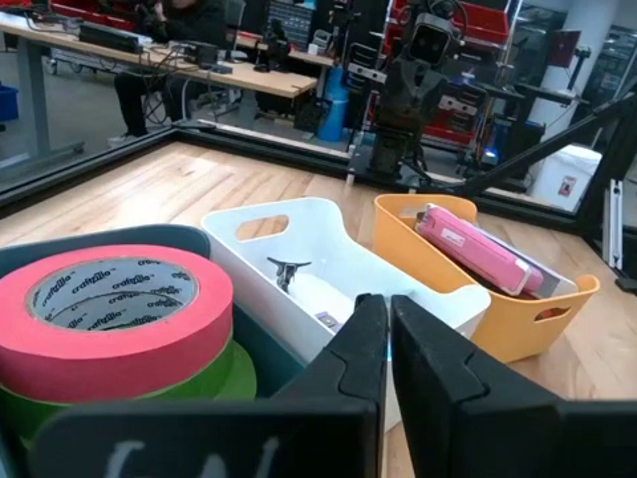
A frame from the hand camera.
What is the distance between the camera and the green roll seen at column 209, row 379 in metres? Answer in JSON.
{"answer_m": 0.23}

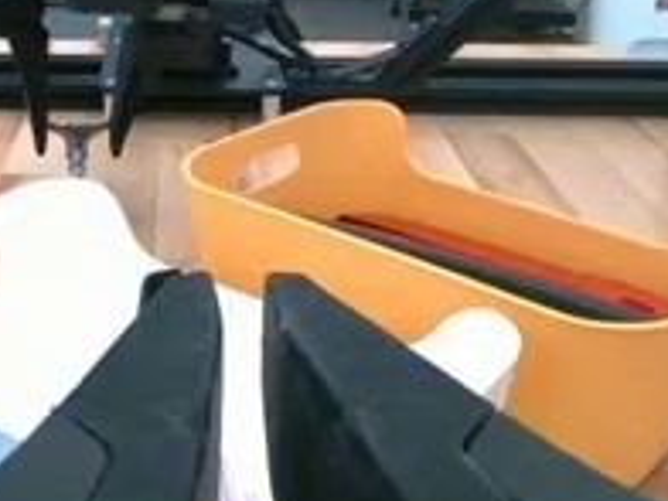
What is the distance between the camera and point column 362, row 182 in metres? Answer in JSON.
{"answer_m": 0.54}

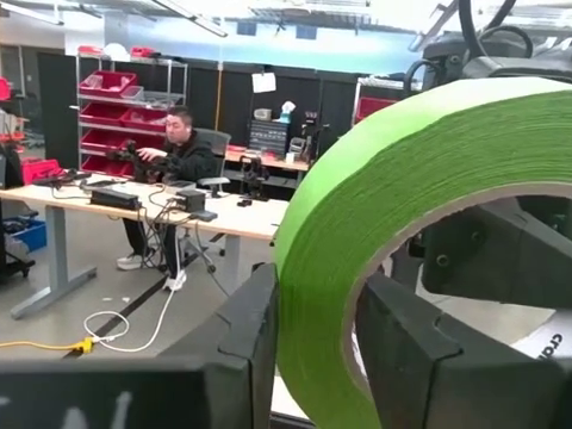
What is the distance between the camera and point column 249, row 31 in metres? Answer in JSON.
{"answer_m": 4.86}

